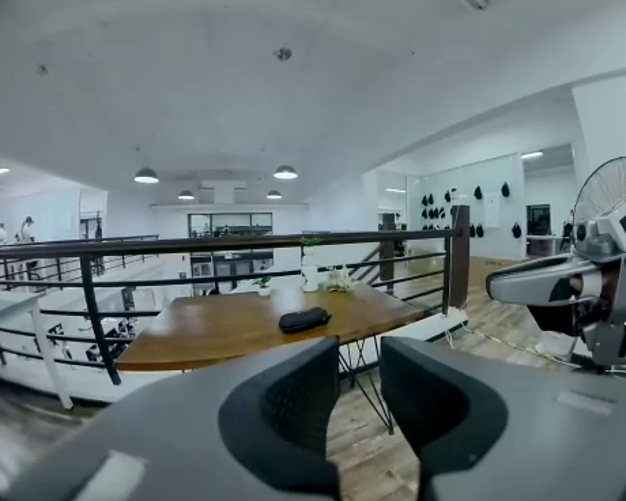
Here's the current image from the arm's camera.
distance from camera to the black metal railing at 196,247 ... 106.2 cm
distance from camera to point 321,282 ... 115.5 cm
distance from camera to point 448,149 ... 321.2 cm
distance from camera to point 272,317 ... 73.8 cm
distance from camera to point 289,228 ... 630.8 cm
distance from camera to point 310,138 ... 411.1 cm
